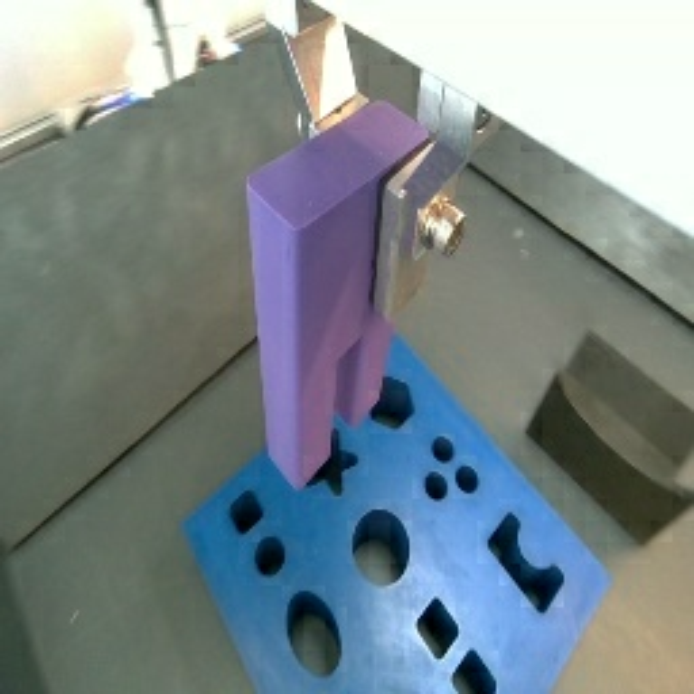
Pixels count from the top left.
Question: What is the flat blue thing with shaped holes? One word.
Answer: Board

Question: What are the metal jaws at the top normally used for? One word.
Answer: Gripping

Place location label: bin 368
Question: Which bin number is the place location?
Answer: Bin 368

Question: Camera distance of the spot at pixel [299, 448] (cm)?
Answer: approximately 16 cm

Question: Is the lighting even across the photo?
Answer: No, the top edges are overexposed while the rest is dimmer.

